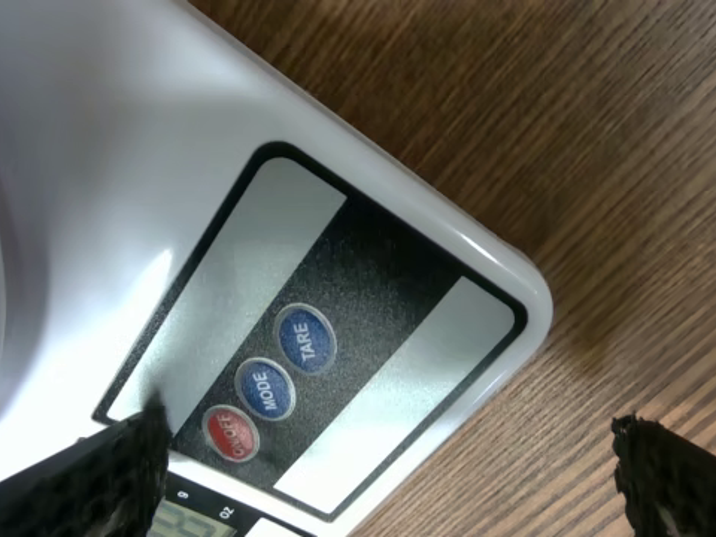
Q: Estimate how far from the lens the scale at column 370, row 299 is.
A: 8.5 cm
Q: Camera-to-pixel column 422, row 448 range?
A: 10.0 cm
Q: Find the distance between pixel column 375, row 223 and the camera.
A: 7.9 cm
Q: Is pixel column 303, row 160 nearer than 4 cm to the camera or not? (yes/no)
A: no
